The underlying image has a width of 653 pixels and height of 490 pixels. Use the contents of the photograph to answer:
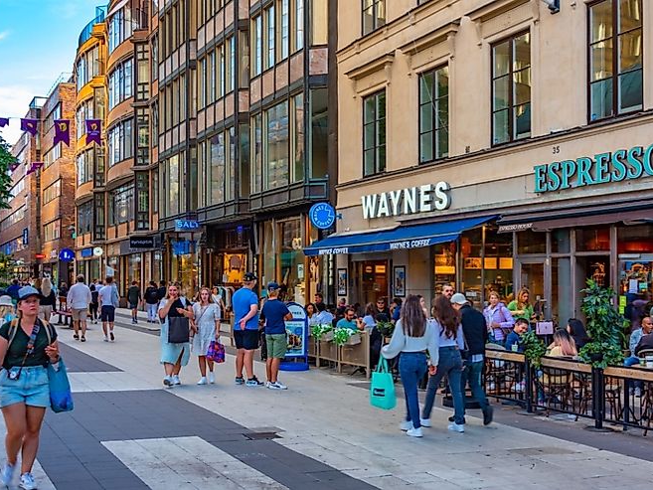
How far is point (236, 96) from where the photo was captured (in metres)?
33.6

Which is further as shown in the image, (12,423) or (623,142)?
(623,142)

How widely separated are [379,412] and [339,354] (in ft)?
16.5

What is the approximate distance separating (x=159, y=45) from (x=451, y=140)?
1052 inches

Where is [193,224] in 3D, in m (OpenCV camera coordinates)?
(-5.30, -0.83, 37.35)

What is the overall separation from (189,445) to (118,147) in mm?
44455

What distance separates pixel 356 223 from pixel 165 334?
1208 centimetres

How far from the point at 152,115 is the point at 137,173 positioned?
331cm

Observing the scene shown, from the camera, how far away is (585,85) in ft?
57.2

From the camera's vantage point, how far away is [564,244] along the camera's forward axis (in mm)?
18045

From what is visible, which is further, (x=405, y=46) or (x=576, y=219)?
(x=405, y=46)

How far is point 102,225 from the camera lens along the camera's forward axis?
58.4m

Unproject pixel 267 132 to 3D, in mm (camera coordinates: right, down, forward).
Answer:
(-1940, -3719, 31009)

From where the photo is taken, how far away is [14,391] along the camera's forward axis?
302 inches

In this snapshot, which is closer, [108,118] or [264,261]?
[264,261]

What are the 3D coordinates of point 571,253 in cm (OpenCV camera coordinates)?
(467, 17, 1778)

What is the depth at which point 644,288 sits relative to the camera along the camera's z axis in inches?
634

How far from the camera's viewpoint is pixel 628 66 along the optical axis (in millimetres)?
16484

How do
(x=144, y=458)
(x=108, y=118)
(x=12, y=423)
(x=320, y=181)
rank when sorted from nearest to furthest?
(x=12, y=423)
(x=144, y=458)
(x=320, y=181)
(x=108, y=118)

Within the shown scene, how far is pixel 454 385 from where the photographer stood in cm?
1122

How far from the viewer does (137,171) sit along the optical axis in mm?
48309

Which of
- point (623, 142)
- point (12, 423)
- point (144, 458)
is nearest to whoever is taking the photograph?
point (12, 423)

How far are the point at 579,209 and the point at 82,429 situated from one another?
1011 cm
